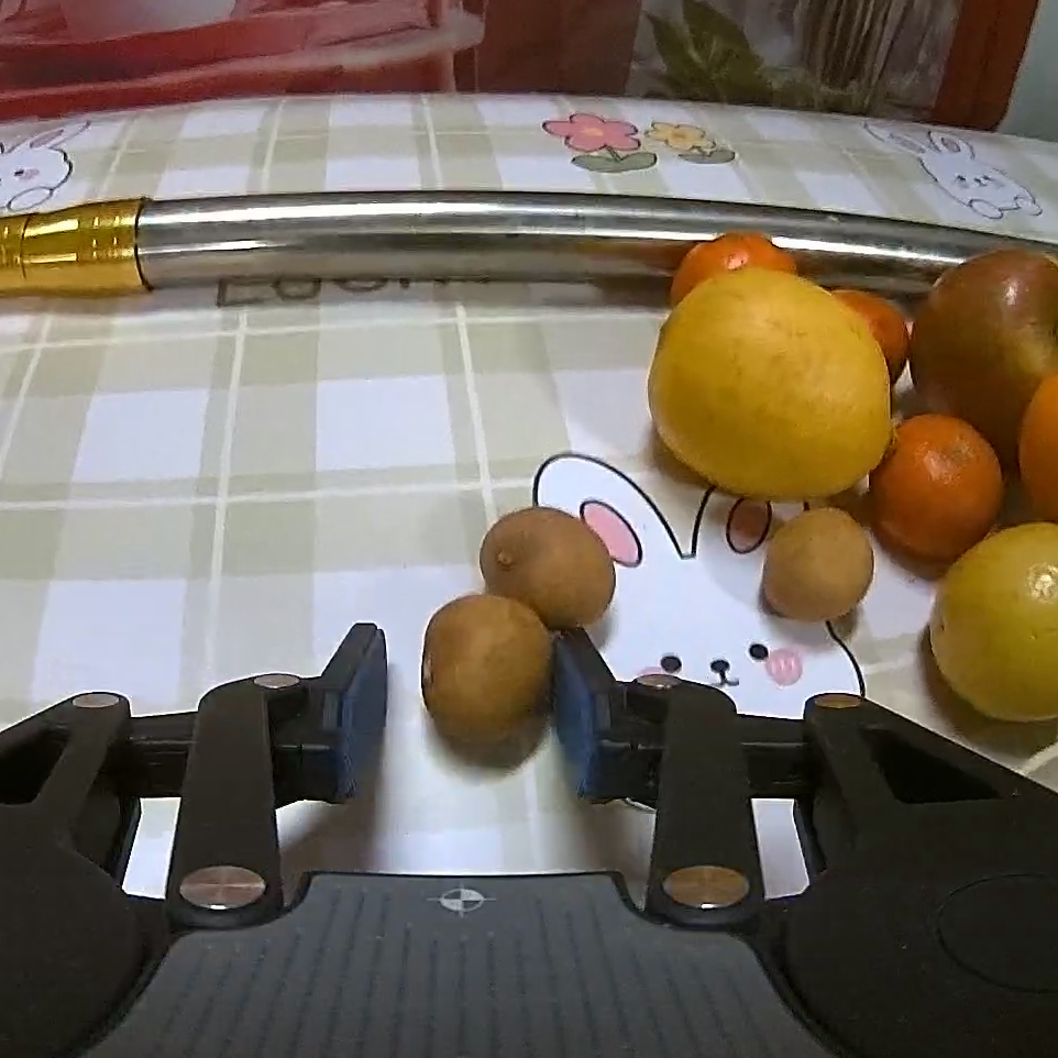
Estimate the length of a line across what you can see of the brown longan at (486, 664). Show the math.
Real size ≈ 2.9 cm
Endpoints: (486, 595), (486, 745)
Size in the image = 745 - 595 = 150 px
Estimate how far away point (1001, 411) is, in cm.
18.1
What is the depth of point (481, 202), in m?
0.241
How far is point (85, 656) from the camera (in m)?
0.168
